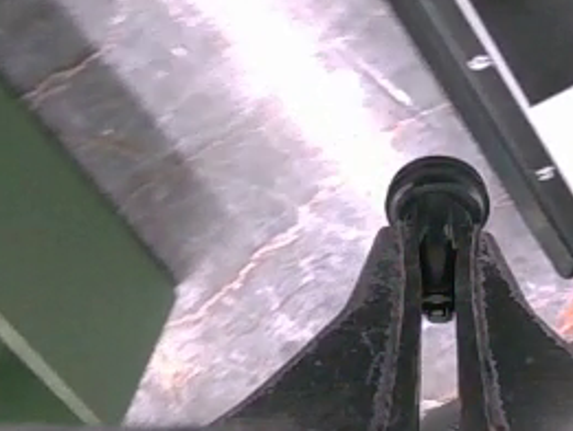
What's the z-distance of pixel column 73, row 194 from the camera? 9.8 inches
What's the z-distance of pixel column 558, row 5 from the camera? 7.6 inches
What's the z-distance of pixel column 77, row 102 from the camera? 9.7 inches
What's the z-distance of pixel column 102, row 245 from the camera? 9.7 inches
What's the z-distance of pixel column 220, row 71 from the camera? 9.2 inches
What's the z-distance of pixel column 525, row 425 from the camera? 3.0 inches
